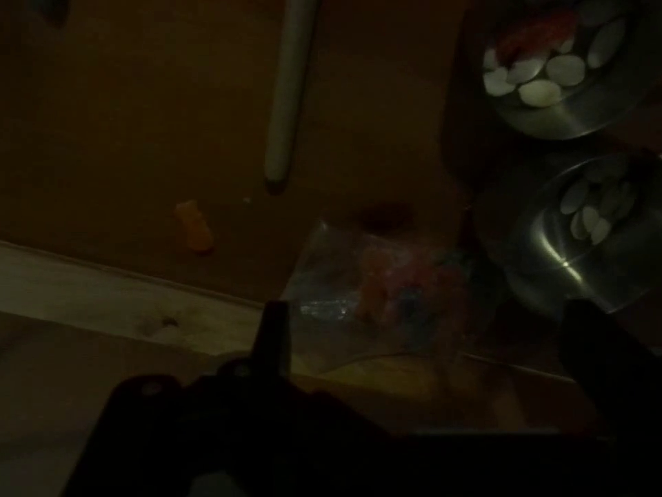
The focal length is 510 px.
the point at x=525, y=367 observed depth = 327 millimetres
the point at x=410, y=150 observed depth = 237 millimetres
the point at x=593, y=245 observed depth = 254 millimetres
